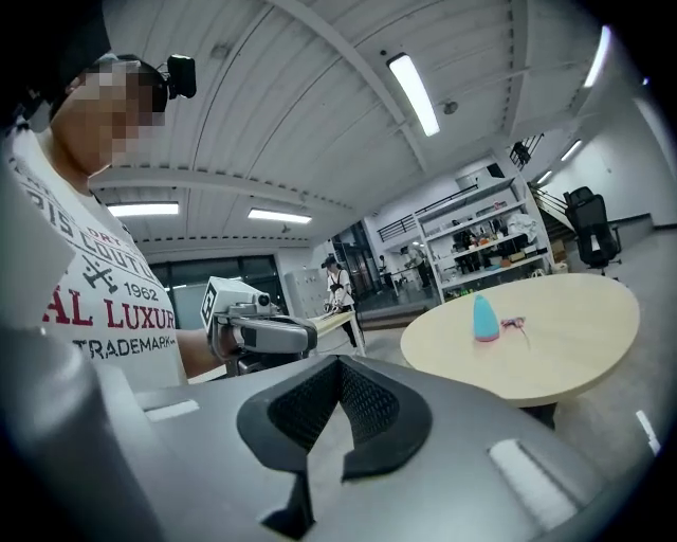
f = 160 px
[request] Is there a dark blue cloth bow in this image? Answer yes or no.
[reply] no
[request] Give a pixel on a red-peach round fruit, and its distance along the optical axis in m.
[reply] No red-peach round fruit in view, so I can't say.
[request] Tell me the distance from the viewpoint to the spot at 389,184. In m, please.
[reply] 3.11 m.
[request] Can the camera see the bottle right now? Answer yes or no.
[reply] yes
